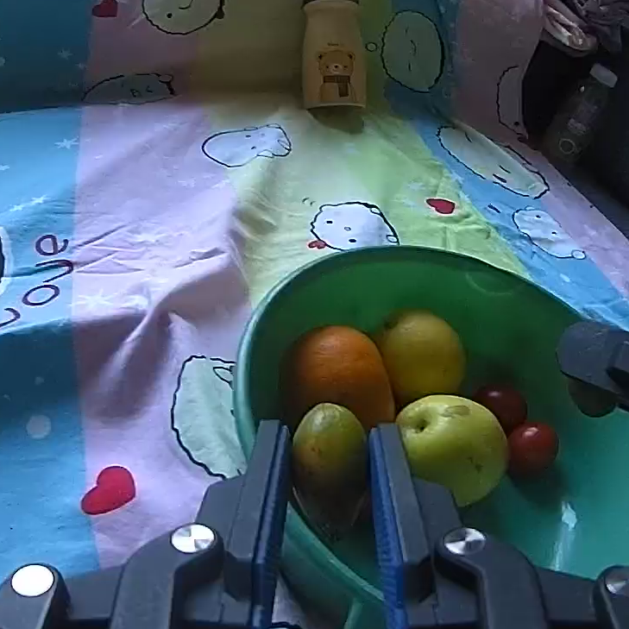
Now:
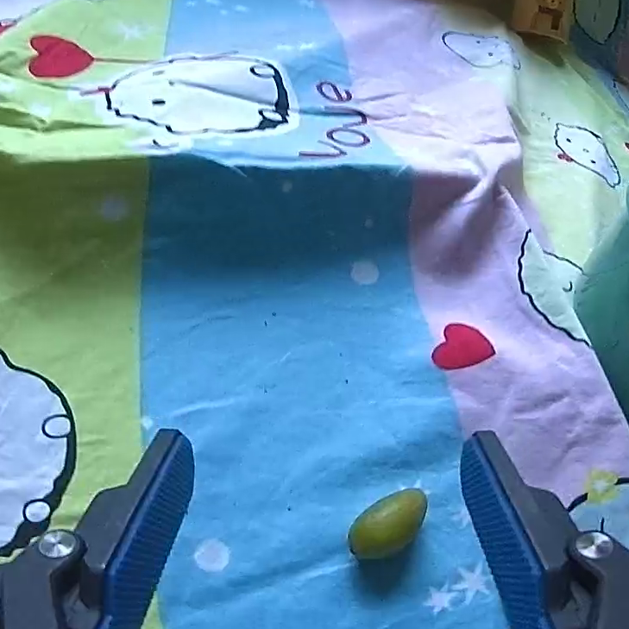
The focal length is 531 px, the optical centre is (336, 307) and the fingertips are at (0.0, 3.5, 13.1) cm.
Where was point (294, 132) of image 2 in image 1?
out of view
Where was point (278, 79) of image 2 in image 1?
out of view
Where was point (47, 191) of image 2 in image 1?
out of view
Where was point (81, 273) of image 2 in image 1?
out of view
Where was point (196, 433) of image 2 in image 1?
out of view
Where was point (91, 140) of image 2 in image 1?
out of view
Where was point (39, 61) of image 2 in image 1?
out of view
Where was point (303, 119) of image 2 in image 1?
[11, 283]
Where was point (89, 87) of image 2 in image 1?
out of view
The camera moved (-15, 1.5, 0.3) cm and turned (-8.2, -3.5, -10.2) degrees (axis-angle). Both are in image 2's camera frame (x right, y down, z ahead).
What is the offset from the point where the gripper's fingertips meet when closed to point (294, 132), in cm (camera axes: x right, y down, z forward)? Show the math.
Match in image 1: out of view, so can't triangulate
Estimated depth ≈ 25.4 cm
Right of the camera ≈ -2.1 cm
Down from the camera ≈ -8.7 cm
From the fingertips = (right, down, depth) - fingertips = (-2.1, -8.7, 25.4) - (0.0, 3.5, 13.1) = (-2.1, -12.2, 12.3) cm
Is that point where the fingertips would close? no
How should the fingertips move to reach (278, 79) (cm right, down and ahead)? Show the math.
Match in image 1: out of view, so can't triangulate
Estimated depth ≈ 28.4 cm
Right of the camera ≈ -3.3 cm
Down from the camera ≈ -13.1 cm
From the fingertips = (right, down, depth) - fingertips = (-3.3, -13.1, 28.4) - (0.0, 3.5, 13.1) = (-3.3, -16.6, 15.3) cm
Is that point where the fingertips would close? no
